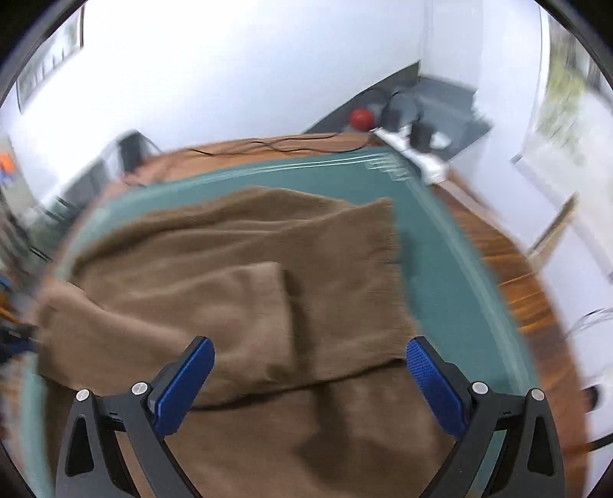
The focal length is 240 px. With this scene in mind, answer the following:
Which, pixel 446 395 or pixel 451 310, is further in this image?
pixel 451 310

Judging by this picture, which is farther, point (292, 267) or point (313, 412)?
point (292, 267)

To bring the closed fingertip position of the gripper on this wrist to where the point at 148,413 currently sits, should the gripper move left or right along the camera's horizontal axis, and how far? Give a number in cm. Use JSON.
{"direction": "left", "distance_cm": 5.5}

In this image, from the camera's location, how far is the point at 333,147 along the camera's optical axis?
458 mm

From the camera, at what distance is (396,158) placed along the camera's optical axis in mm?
406

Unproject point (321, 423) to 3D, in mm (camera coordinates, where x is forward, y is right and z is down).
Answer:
(135, 6, 105)

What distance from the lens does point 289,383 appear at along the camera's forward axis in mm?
152

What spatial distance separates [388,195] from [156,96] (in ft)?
6.25

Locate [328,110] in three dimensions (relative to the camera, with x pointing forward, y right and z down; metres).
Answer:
(1.557, 0.132, -1.231)

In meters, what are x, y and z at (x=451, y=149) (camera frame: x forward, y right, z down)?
(1.020, 0.767, -0.653)

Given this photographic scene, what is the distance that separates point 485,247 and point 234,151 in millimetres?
526

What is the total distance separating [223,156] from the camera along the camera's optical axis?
0.47 metres

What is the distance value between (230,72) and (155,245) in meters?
1.68

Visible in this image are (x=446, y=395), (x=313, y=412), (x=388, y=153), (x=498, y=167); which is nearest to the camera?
(x=446, y=395)

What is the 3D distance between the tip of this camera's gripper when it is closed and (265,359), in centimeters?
5.6

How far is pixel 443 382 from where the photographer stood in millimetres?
70

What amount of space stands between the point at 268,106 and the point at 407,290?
1.78 meters

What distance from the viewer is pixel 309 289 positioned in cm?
19.3

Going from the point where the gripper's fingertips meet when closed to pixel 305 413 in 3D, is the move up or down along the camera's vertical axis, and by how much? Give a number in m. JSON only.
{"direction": "down", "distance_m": 0.063}

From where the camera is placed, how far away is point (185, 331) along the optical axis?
0.564 feet

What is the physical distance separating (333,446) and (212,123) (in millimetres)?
1948

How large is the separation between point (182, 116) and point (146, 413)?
197.2cm

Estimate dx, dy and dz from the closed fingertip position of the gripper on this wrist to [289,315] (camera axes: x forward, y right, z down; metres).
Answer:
(0.053, -0.019, 0.001)

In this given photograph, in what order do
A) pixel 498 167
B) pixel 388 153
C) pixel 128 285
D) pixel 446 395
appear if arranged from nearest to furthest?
pixel 446 395 < pixel 128 285 < pixel 388 153 < pixel 498 167

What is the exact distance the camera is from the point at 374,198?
1.070 feet

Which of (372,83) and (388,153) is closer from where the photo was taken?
(388,153)

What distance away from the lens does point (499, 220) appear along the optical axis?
304 millimetres
